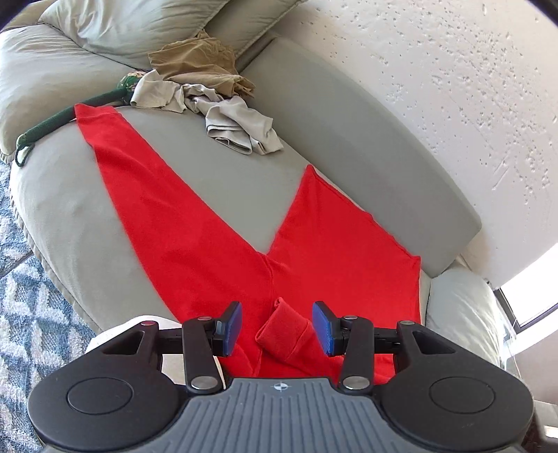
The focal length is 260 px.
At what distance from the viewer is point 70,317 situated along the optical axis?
0.508 metres

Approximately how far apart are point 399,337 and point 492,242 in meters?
0.968

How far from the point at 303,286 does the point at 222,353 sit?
0.271 metres

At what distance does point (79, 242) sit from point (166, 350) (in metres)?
0.212

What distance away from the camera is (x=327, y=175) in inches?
27.07

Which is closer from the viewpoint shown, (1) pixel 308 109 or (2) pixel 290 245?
(2) pixel 290 245

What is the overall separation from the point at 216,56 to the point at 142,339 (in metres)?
0.733

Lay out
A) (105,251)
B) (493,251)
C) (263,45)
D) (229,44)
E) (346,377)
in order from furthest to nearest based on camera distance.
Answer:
1. (493,251)
2. (263,45)
3. (229,44)
4. (105,251)
5. (346,377)

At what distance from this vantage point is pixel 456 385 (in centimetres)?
4.9

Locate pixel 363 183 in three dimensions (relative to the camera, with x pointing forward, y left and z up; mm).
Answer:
(674, -223, 168)

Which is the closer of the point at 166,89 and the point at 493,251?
the point at 166,89

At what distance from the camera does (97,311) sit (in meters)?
0.199

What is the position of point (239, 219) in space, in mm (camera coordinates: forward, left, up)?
(377, 63, 37)

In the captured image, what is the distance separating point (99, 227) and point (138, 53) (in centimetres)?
56.8

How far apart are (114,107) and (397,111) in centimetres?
77.5

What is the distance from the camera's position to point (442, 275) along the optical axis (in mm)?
681

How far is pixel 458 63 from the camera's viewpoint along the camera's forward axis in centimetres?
50.0

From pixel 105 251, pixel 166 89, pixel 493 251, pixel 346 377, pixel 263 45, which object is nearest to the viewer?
pixel 346 377

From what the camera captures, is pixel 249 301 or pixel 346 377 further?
pixel 249 301

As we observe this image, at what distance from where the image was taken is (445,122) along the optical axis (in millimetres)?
625

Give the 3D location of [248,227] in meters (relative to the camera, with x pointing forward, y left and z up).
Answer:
(0.377, 0.050, 0.025)

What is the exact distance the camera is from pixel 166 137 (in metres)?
0.394

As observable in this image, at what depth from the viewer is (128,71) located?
1.518 feet
